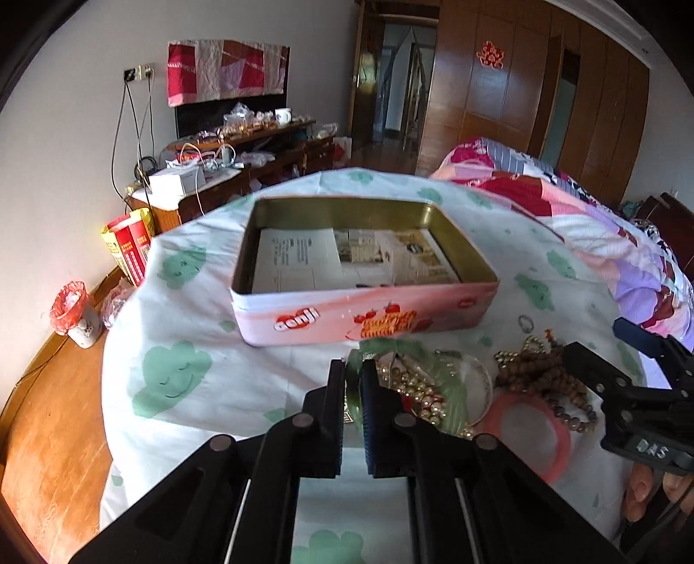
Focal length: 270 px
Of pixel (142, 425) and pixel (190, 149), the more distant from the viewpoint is pixel (190, 149).
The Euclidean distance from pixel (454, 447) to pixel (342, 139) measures 113.6 inches.
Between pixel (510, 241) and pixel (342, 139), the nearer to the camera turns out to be pixel (510, 241).
